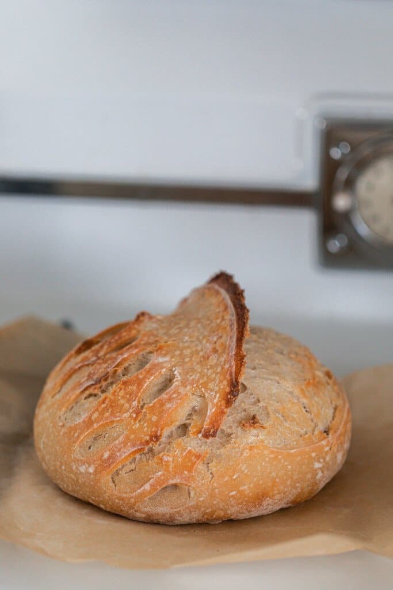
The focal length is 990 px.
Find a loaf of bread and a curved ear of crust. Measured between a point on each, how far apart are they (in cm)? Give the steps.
Loaf of bread: at (192, 416), depth ≈ 64.0 cm
Curved ear of crust: at (239, 337), depth ≈ 64.7 cm
Offset in the image plane ≈ 5.9 cm
Depth offset = 64.7 - 64.0 = 0.7 cm
Straight-line distance = √(offset in the image plane² + depth offset²) = √(5.9² + 0.7²) = 5.9 cm
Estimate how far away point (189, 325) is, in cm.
68.7
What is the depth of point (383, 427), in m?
0.765
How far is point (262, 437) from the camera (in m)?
0.647
